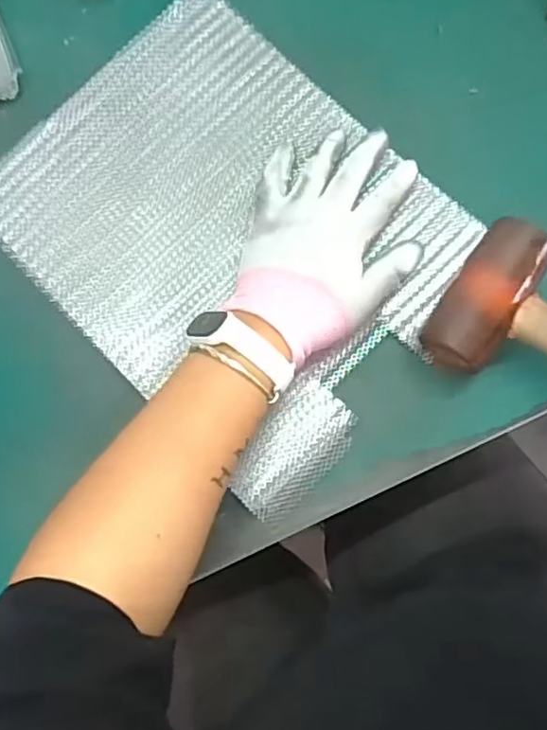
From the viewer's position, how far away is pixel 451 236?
443 millimetres

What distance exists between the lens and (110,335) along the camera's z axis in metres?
0.453

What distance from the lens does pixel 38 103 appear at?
521mm

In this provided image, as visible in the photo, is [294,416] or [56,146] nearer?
[294,416]

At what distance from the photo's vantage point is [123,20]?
52.4 centimetres

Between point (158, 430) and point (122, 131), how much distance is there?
258mm

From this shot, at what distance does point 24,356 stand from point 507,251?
17.48 inches

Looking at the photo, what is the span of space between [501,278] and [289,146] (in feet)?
0.586

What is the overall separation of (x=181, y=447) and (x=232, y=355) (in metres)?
0.064

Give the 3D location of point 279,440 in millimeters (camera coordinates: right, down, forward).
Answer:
(4, 53, 423)

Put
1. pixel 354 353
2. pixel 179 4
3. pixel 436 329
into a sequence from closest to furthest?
pixel 436 329
pixel 354 353
pixel 179 4

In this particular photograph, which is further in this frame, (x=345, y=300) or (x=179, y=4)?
(x=179, y=4)

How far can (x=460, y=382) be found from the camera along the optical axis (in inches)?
17.46

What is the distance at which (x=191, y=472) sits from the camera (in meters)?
0.346

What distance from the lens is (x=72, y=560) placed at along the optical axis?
12.34 inches

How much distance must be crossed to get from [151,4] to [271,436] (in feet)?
1.248

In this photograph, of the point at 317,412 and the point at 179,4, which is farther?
the point at 179,4

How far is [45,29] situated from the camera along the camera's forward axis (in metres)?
0.518

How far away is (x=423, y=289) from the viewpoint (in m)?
0.439

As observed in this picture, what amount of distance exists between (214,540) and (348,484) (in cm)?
10.5

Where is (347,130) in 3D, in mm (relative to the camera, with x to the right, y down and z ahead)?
(55, -174, 459)

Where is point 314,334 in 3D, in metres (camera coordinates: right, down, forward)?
(0.027, -0.019, 0.395)

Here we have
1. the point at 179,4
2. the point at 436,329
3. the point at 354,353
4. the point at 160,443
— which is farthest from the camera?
the point at 179,4
